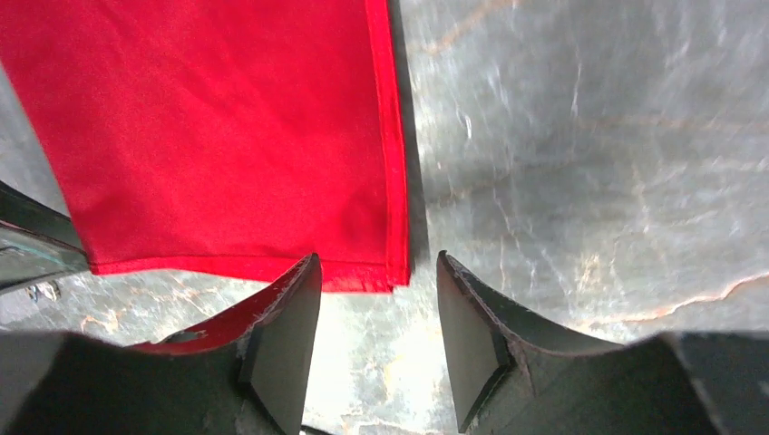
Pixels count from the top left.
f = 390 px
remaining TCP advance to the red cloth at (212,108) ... 82 millimeters.
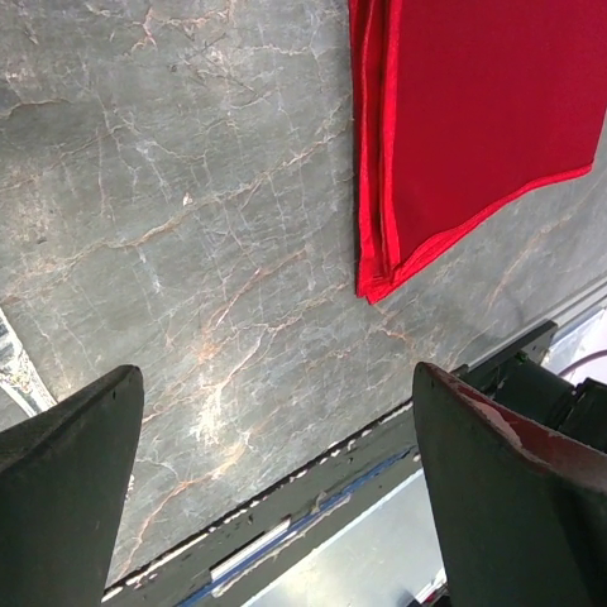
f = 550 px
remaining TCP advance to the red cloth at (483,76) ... 197 millimeters.
